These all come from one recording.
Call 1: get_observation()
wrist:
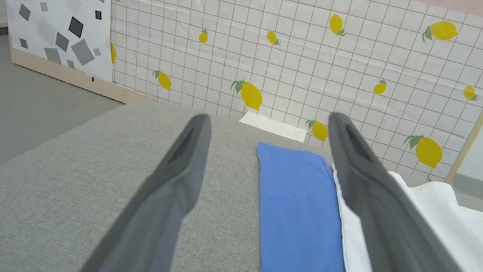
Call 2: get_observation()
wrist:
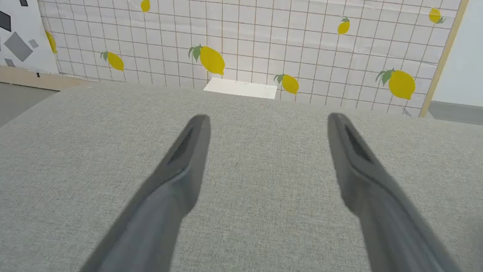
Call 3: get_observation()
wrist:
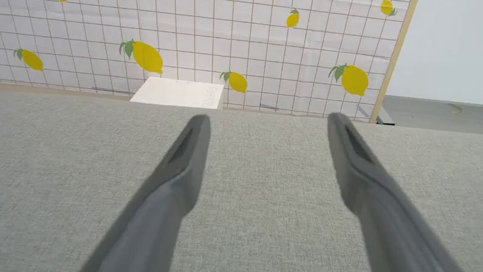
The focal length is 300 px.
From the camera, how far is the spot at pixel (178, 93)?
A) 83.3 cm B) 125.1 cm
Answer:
A)
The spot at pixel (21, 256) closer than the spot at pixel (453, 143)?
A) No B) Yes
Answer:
B)
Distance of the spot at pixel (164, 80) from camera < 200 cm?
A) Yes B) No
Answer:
A)
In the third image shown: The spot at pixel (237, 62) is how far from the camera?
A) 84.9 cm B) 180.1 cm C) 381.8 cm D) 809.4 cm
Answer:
A)
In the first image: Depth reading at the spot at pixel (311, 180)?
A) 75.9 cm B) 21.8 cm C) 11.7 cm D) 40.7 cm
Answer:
D)
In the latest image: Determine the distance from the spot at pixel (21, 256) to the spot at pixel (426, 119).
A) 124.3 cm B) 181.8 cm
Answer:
A)
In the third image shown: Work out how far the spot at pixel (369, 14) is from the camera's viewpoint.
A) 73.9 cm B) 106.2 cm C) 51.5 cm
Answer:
A)
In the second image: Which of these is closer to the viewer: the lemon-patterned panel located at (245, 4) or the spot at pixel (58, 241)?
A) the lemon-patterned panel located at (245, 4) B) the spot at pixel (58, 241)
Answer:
B)
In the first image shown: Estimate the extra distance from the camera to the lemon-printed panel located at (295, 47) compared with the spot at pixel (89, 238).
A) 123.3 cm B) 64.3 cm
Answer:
B)
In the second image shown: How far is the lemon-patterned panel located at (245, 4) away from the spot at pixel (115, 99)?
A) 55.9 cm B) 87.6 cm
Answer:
A)
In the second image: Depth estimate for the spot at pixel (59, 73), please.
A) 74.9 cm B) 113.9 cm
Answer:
B)
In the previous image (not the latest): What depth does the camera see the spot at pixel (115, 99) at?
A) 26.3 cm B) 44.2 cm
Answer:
B)
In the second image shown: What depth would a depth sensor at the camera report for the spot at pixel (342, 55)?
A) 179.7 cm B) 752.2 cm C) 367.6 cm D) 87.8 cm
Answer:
D)
